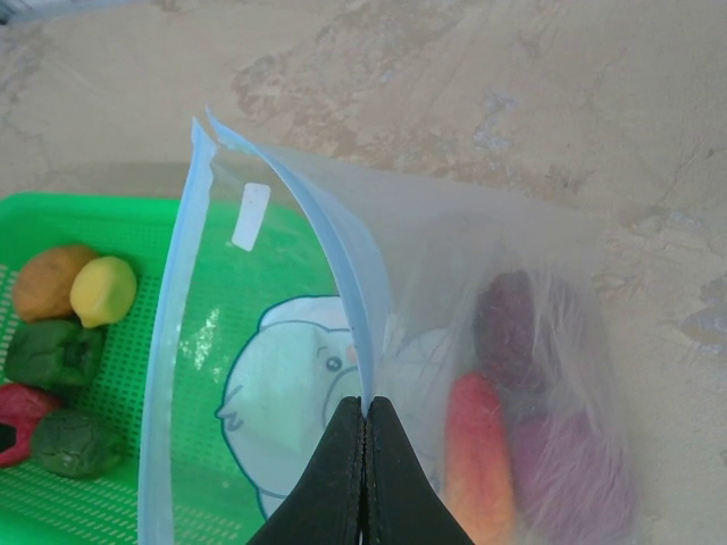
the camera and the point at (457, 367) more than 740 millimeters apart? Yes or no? no
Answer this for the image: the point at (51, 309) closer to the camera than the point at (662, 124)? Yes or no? no
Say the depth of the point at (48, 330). 409 millimeters
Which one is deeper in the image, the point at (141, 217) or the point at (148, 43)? the point at (148, 43)
